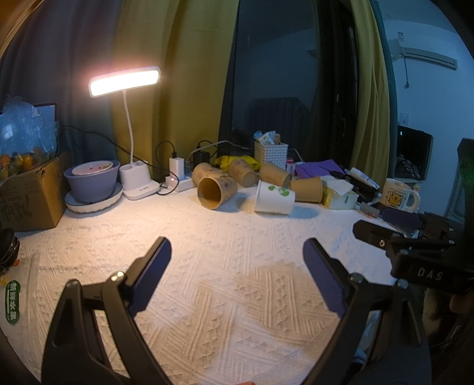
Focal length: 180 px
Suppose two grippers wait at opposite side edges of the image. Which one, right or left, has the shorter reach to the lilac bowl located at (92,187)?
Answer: left
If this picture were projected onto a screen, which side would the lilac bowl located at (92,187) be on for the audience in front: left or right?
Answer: left
